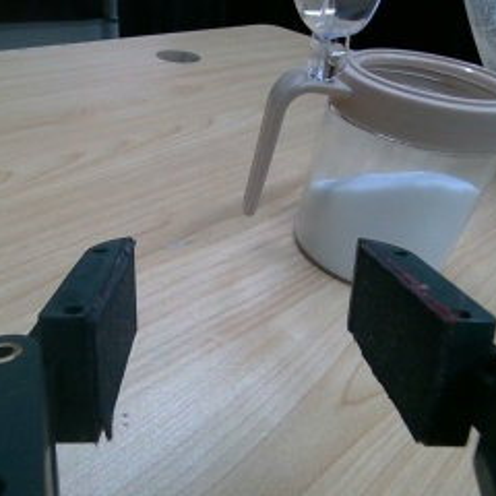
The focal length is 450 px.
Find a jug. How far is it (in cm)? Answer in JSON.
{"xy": [426, 114], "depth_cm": 16.3}
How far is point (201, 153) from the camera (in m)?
0.31
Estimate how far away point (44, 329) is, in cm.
7.0
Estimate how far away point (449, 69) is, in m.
0.21
